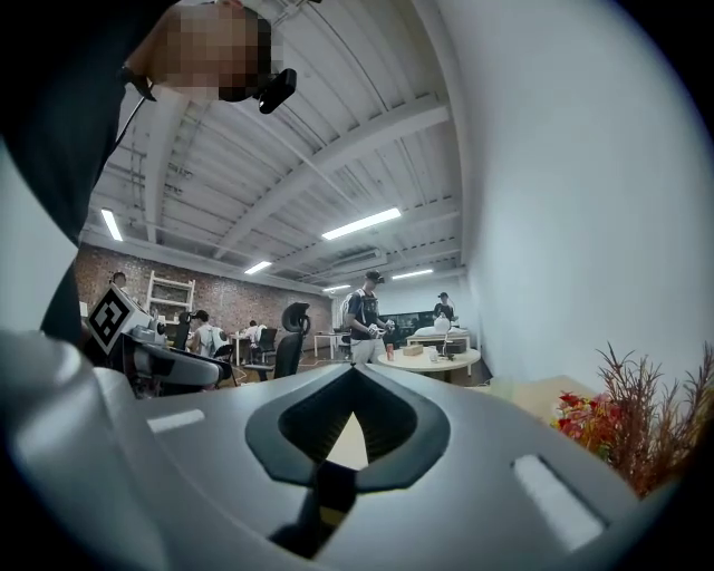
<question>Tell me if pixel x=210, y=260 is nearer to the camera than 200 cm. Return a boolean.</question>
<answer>False</answer>
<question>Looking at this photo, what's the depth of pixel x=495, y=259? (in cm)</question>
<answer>169.4</answer>
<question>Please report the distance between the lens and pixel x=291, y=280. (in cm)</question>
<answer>570.3</answer>
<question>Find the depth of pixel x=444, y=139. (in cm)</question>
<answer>158.5</answer>
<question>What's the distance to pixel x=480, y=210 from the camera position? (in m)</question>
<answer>1.799</answer>
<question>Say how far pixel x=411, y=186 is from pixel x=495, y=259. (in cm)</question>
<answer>169.9</answer>
